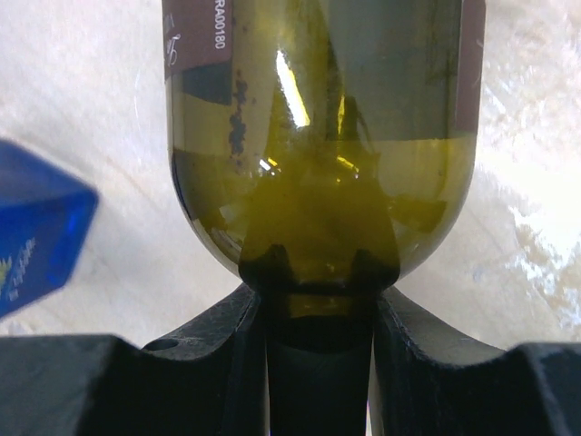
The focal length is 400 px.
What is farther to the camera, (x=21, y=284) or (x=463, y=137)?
(x=21, y=284)

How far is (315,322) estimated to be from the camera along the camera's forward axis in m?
0.096

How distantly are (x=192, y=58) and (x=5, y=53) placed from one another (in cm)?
16.1

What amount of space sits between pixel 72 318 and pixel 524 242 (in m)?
0.229

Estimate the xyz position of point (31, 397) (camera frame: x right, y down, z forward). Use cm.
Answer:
(-2.1, 1.4, 3.3)

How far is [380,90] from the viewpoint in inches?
2.97

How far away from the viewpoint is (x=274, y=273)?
3.53 inches

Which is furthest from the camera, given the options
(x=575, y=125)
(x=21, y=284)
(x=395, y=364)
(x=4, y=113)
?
(x=4, y=113)

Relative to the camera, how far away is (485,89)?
0.152 metres

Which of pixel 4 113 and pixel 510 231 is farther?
pixel 4 113

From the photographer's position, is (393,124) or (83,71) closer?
(393,124)

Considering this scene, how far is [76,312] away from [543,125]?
24.2 cm

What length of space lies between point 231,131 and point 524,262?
0.145 meters

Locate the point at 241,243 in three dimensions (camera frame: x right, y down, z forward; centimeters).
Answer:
(-1.1, 0.6, 8.9)

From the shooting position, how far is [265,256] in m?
0.088

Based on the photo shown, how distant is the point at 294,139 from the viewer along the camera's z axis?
7.7 centimetres

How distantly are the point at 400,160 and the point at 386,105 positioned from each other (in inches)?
0.44

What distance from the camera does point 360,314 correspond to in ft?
0.324

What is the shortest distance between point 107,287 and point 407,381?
18.4cm

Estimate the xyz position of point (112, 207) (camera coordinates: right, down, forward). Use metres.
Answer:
(-0.086, -0.005, 0.199)

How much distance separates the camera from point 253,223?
3.33 inches

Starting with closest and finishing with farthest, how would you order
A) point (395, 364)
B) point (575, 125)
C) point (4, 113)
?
point (395, 364)
point (575, 125)
point (4, 113)

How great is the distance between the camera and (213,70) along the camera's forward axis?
0.081m
